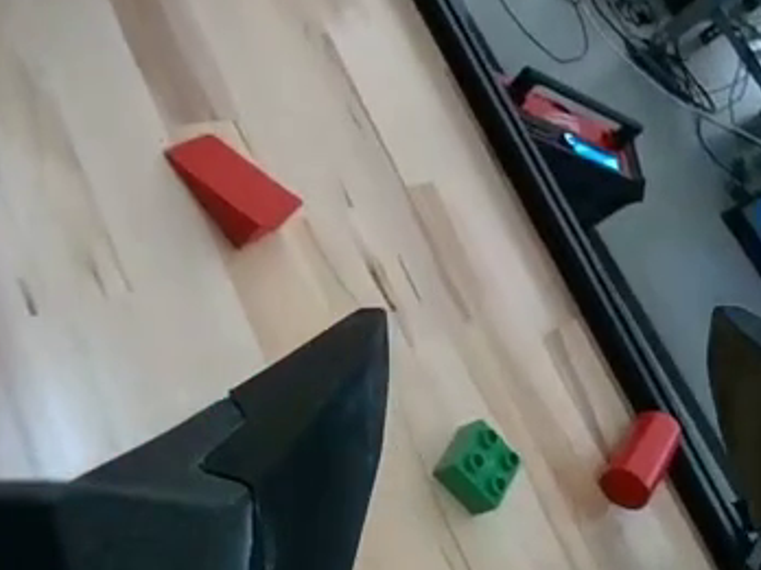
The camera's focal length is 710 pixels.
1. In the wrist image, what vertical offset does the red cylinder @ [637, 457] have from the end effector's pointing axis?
down by 22.3 centimeters
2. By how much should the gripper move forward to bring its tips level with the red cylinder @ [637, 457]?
approximately 24.8 centimeters
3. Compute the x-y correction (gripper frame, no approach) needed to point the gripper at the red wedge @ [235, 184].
left by 12.6 centimeters and down by 4.8 centimeters
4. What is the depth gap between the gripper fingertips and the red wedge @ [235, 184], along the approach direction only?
approximately 22.8 centimeters
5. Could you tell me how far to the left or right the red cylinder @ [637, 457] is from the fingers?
right by 8.5 centimeters
